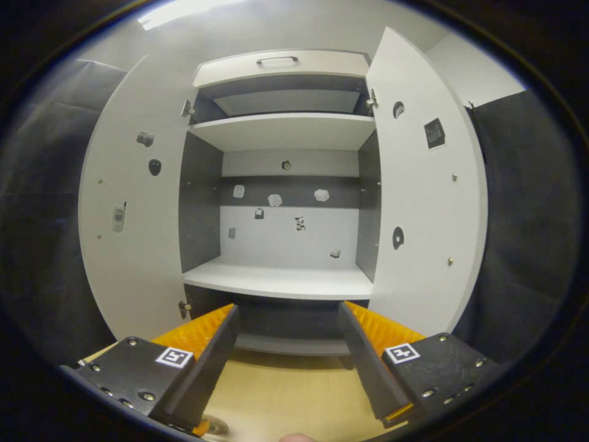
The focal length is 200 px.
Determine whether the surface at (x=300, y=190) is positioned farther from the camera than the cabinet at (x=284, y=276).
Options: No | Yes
Yes
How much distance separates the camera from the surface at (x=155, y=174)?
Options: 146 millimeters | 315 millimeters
315 millimeters
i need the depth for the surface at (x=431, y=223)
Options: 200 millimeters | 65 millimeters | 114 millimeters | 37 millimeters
200 millimeters
